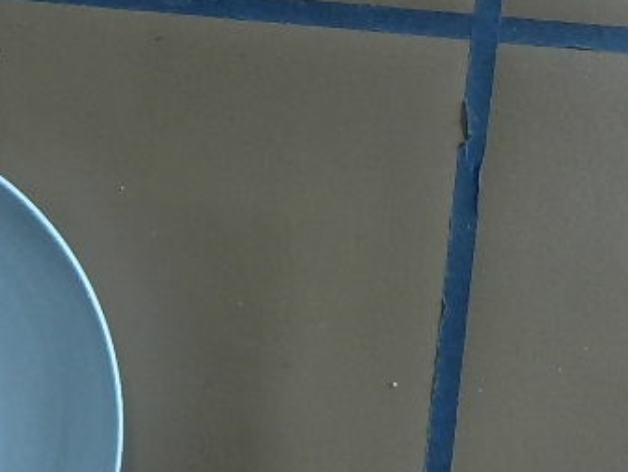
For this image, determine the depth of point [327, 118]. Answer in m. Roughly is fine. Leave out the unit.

0.34

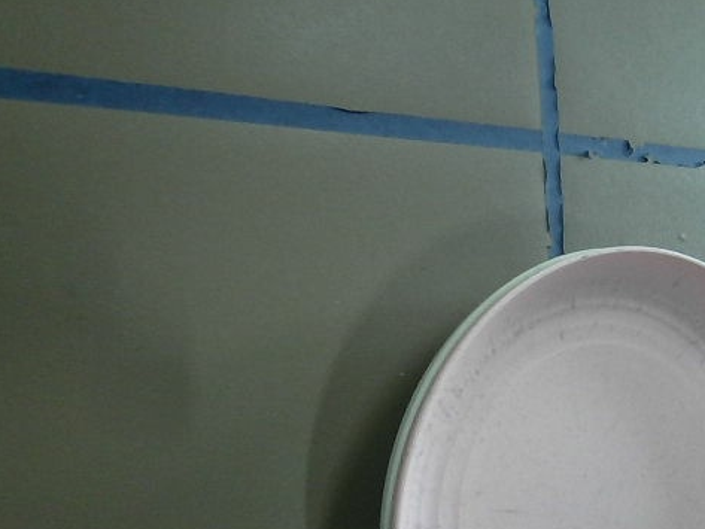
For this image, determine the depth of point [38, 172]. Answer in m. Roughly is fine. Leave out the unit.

0.23

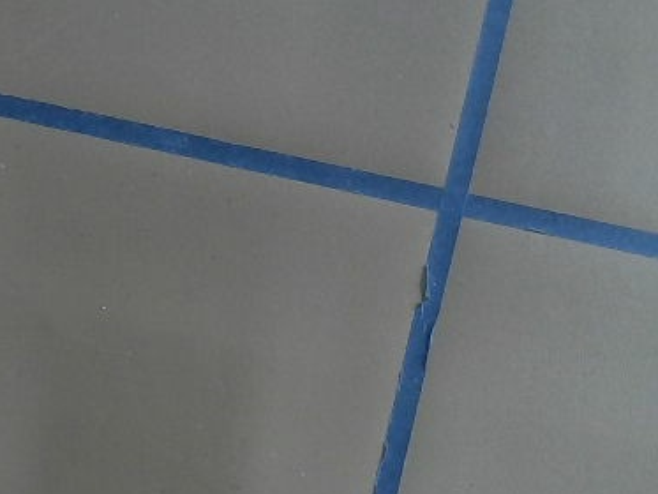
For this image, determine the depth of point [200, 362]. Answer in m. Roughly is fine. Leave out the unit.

0.35

